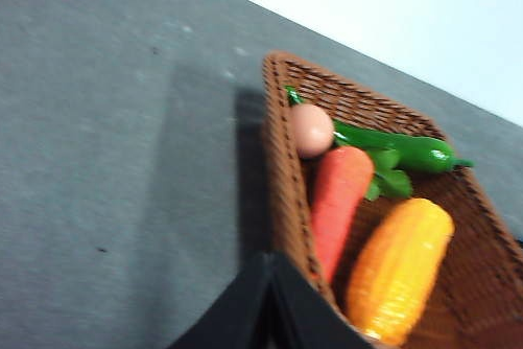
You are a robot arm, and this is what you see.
> What lateral offset separates the green pepper at x=421, y=154 from the gripper's fingertips?
1: right by 5in
2: left by 5in
1
> side-to-side offset of the carrot at x=347, y=167 from fingertips
1: right by 2in
2: left by 2in
1
> In the end effector's frame, what displacement reaches the corn at x=393, y=279?
1: left by 3in / up by 3in / forward by 5in
2: right by 3in / down by 3in / forward by 5in
3: left by 3in / down by 3in / forward by 5in
4: right by 3in / up by 3in / forward by 5in
2
